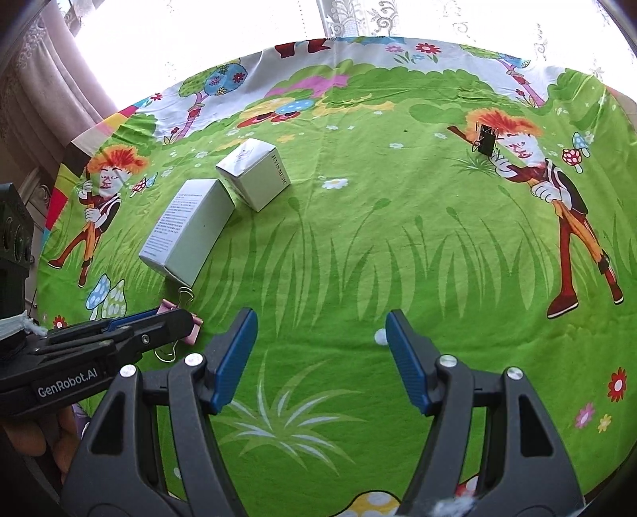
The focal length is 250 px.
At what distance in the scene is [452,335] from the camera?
118 millimetres

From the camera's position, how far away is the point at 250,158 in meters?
0.173

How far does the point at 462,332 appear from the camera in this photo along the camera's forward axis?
4.60 inches

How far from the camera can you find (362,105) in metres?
0.267

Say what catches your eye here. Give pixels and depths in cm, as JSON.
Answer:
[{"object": "black clip", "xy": [486, 139], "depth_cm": 17.5}]

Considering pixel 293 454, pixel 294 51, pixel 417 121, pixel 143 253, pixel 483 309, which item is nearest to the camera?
pixel 293 454

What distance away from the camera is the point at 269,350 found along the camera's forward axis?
0.135 metres

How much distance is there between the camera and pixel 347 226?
17.2 cm

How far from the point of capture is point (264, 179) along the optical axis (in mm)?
183

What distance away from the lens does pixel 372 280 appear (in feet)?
0.480

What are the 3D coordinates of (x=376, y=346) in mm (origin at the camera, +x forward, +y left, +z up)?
(125, -30, -55)

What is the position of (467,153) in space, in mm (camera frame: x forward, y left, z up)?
(191, -138, 89)

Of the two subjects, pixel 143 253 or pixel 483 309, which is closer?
pixel 483 309

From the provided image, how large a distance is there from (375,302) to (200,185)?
6.36 inches

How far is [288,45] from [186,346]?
497 mm

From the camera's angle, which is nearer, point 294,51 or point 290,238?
point 290,238

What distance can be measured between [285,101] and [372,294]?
0.322 m

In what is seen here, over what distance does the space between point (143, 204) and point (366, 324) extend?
0.313 m
